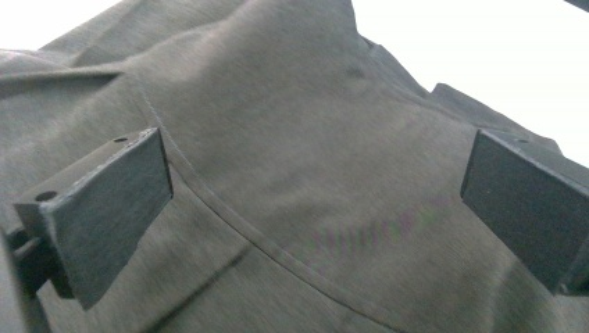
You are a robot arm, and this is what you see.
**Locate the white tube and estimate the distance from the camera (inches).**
not visible

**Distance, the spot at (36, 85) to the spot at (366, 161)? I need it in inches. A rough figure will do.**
6 inches

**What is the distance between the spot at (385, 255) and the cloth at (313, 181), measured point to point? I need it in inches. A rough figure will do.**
2 inches

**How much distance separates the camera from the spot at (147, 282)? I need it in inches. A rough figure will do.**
5 inches

